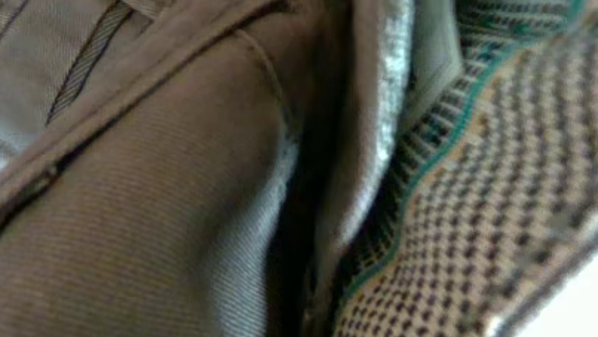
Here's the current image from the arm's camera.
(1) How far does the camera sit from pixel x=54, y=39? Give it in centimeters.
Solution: About 12.8 centimeters from the camera.
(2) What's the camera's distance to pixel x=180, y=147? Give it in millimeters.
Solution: Its depth is about 71 millimeters.
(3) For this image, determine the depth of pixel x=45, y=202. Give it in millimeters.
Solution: The depth is 63 millimeters.
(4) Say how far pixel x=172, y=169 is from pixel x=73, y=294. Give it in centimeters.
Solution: Straight line: 2.1 centimeters.
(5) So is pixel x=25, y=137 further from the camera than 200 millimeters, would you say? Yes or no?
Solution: No.
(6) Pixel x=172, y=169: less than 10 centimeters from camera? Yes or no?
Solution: Yes.
